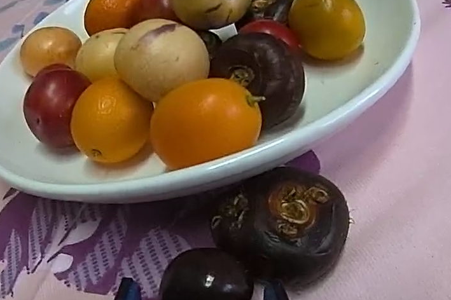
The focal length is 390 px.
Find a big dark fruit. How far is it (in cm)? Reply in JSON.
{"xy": [283, 227], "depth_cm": 12.0}
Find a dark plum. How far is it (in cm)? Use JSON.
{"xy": [207, 297], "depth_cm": 11.2}
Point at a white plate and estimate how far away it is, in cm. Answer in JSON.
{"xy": [385, 11], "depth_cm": 17.4}
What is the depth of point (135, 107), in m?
0.156
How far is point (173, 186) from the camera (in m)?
0.122
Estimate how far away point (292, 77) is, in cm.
14.5
